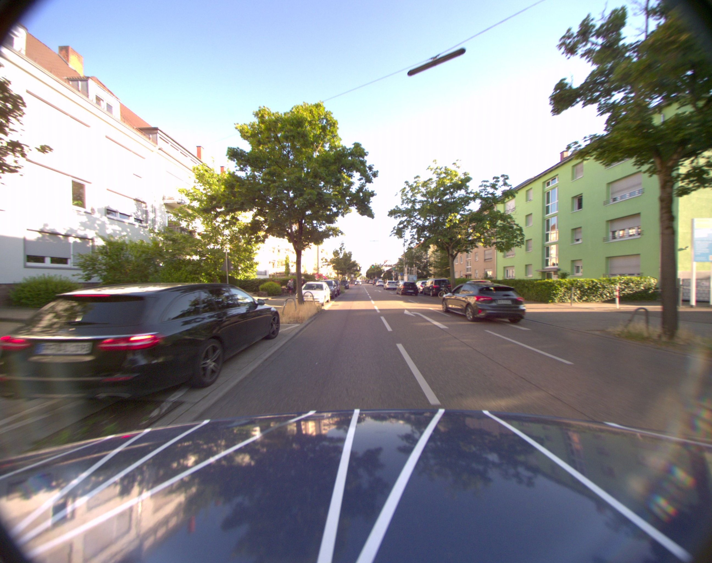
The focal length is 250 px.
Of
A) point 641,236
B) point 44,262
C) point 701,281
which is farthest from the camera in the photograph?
point 641,236

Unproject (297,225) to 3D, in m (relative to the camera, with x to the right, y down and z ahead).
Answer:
(-2.95, -2.94, 12.41)

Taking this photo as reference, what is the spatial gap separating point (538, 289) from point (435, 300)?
259 inches

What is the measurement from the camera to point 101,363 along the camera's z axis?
8.16ft

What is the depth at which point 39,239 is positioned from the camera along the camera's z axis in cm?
1128

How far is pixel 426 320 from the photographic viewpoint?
9467mm

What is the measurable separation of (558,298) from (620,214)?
30.1 ft

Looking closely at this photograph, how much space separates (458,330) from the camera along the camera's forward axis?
7.73m

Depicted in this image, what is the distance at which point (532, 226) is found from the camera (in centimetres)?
2669

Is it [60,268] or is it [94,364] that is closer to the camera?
[94,364]

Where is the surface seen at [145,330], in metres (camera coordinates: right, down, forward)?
(-2.38, 0.51, 2.81)

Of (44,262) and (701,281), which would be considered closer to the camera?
(44,262)

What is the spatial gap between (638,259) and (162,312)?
2537cm

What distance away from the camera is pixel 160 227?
17.7m

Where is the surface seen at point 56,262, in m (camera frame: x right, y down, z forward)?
(-14.63, -1.05, 12.16)

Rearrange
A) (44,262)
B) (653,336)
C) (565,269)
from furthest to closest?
(565,269) > (44,262) > (653,336)

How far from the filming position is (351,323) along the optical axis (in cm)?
976

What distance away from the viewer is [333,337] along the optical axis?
7.41 m

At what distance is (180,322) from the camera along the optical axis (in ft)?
12.1

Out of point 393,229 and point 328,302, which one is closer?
point 328,302

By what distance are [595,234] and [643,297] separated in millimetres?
6855

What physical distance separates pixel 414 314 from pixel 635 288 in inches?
561

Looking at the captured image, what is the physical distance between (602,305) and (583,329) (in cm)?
800
